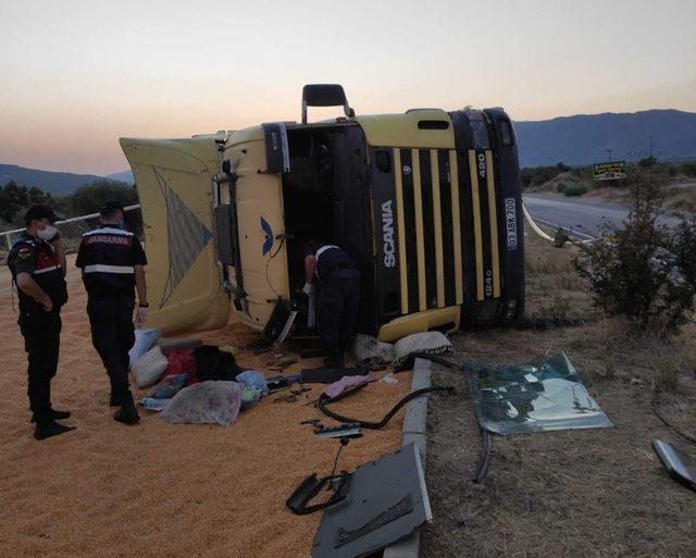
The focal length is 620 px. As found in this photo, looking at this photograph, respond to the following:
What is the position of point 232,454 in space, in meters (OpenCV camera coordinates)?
(-0.81, 1.22, 4.32)

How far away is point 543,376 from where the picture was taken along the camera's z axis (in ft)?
17.0

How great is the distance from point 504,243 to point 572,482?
12.3ft

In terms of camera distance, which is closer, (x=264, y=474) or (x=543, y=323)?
(x=264, y=474)

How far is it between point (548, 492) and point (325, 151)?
4.44m

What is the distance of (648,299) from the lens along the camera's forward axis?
615cm

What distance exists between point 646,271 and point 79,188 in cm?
3991

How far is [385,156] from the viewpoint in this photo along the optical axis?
20.5ft

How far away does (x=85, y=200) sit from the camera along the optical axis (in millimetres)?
36094

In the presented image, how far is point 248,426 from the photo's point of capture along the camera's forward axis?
487 centimetres

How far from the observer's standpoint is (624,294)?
20.5 feet

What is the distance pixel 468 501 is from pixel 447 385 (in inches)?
73.6

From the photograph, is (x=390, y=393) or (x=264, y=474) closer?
(x=264, y=474)

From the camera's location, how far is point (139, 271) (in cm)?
528

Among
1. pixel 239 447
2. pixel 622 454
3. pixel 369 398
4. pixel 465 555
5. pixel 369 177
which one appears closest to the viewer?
pixel 465 555

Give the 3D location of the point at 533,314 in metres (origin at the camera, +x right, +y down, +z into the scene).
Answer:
(2.30, 0.45, 7.67)

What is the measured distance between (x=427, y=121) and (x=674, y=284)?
298 cm

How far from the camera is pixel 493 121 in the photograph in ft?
22.4

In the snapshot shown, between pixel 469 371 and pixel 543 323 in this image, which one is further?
pixel 543 323

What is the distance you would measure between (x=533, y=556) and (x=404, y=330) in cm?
374

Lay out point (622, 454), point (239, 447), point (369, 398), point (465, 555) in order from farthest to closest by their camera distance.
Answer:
point (369, 398) → point (239, 447) → point (622, 454) → point (465, 555)

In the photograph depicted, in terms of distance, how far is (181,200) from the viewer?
7.26 metres

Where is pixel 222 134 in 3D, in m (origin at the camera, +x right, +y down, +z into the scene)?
(-1.64, -1.89, 8.06)
